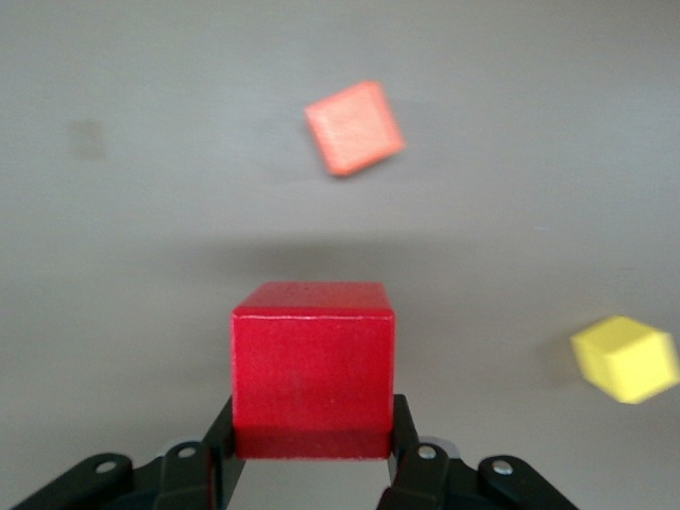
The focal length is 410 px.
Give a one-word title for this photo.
Blocks
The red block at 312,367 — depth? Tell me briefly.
12.7 cm from the camera.
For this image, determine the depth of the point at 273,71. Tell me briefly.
31.6 cm or so.
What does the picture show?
A black gripper holds a red block above a plain grey surface, where an orange-red block and a yellow block are lying.
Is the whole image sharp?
No, the picture is somewhat blurry, especially away from the gripper.
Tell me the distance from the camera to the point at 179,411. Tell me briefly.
The camera is 35.8 cm from the point at 179,411.
